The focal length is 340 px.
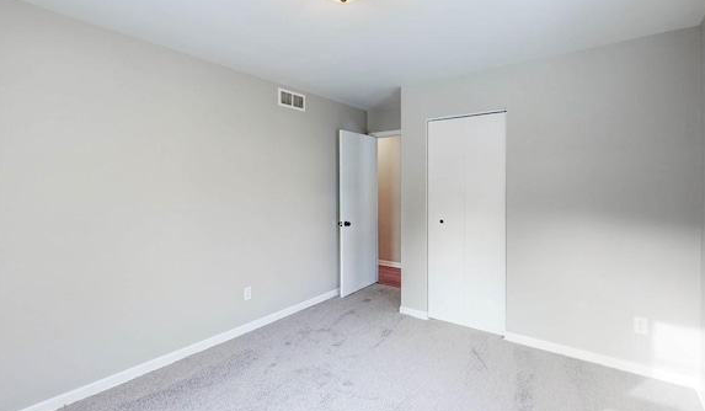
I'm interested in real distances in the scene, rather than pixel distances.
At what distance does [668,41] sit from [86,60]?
3.85 meters

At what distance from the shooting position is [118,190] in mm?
2353

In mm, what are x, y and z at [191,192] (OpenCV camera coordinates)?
(-1301, -102, 2776)

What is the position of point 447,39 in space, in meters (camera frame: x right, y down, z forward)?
(0.68, -1.19, 2.52)

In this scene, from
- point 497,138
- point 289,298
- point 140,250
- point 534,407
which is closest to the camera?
point 534,407

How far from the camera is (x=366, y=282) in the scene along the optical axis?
4569 mm

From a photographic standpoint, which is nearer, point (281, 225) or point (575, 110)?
point (575, 110)

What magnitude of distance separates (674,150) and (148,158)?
3.67 m

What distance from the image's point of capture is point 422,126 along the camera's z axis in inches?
138

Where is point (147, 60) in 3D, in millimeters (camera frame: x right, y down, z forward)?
(-1489, -1045, 2515)

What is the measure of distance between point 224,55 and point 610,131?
3.02 metres

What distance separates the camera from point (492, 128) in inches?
123

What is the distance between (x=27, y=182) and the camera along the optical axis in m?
1.97

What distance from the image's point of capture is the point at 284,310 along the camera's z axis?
3.57 m

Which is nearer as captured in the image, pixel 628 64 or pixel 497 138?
pixel 628 64

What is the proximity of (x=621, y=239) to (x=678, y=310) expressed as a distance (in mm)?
560

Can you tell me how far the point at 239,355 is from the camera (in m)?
2.74

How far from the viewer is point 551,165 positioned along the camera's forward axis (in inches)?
110

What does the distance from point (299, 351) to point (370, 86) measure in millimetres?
2642

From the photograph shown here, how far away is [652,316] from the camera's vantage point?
242 cm

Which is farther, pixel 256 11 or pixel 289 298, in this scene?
pixel 289 298

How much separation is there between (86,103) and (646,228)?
386 centimetres

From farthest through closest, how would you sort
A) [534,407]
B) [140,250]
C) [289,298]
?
[289,298] → [140,250] → [534,407]
